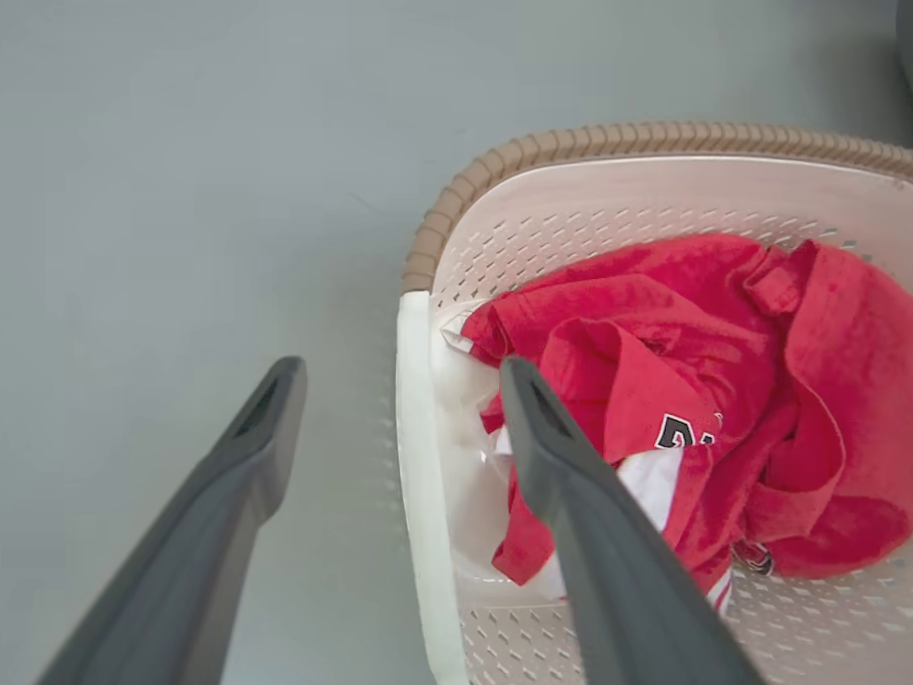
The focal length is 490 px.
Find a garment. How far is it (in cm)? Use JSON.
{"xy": [719, 348], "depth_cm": 21.7}
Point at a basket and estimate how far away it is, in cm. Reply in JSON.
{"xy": [889, 644], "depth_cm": 19.3}
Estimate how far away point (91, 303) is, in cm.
27.7
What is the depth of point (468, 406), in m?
0.258
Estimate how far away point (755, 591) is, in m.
0.245
